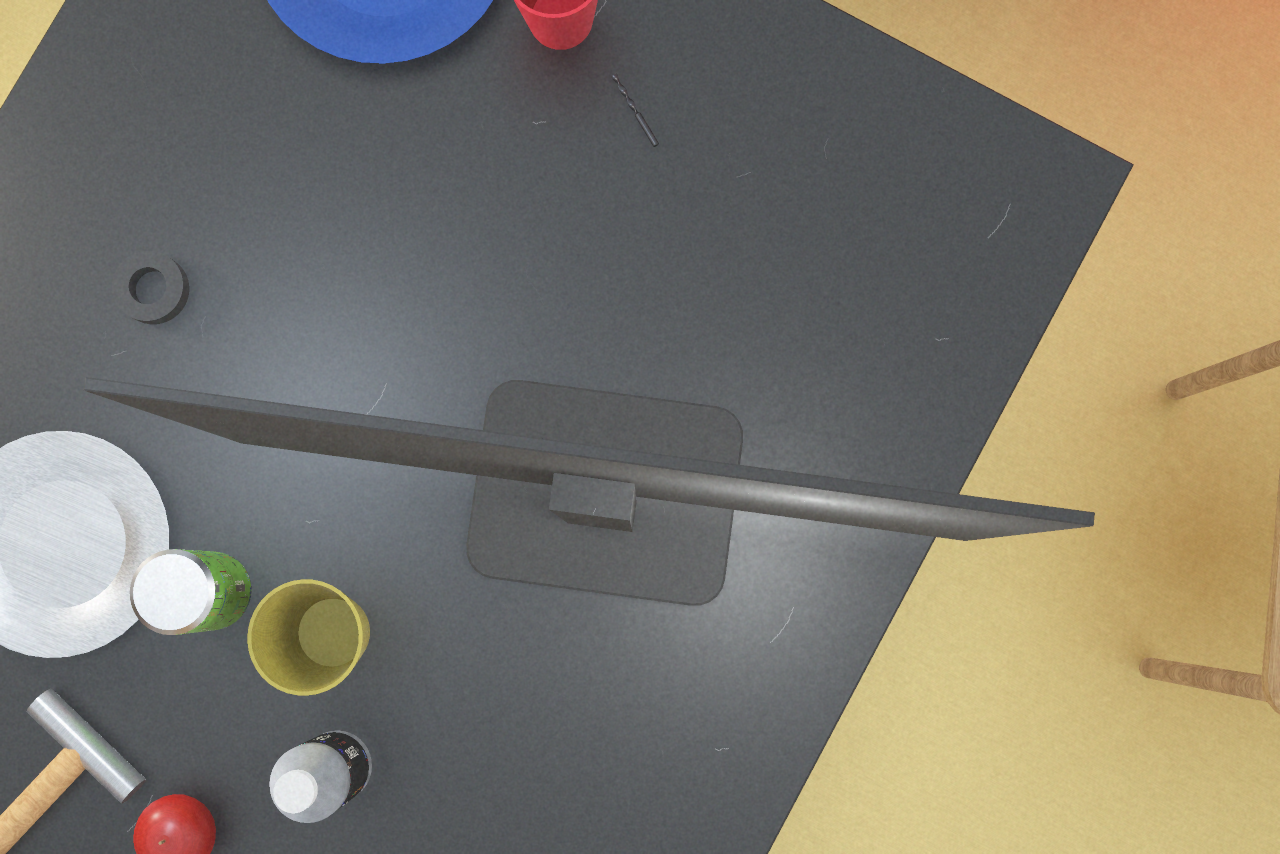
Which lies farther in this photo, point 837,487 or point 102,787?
point 102,787

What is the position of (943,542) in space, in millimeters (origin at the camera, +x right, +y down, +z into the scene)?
(412, 157, 2145)

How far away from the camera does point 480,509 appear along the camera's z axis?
1334 millimetres

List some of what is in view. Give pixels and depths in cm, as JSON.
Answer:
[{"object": "hammer", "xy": [66, 767], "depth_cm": 129.9}]

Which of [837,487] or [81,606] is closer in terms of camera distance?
[837,487]

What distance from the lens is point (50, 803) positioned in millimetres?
1305

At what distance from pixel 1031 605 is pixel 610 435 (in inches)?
39.33

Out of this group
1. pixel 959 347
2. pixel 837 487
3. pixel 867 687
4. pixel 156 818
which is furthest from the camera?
pixel 867 687

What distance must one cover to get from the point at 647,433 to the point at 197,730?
1.485 feet

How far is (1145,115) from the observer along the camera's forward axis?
7.221ft

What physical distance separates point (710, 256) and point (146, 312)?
483 mm

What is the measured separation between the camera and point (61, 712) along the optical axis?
4.281 ft

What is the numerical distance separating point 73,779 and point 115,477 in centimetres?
25.2

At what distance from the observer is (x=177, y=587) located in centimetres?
121.6

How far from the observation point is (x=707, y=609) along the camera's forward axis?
1335 millimetres

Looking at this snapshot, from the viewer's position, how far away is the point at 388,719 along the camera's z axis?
1.33 metres

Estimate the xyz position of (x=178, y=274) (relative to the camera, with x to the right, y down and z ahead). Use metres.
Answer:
(-0.392, -0.130, 1.344)

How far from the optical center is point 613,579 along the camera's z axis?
1.33 metres
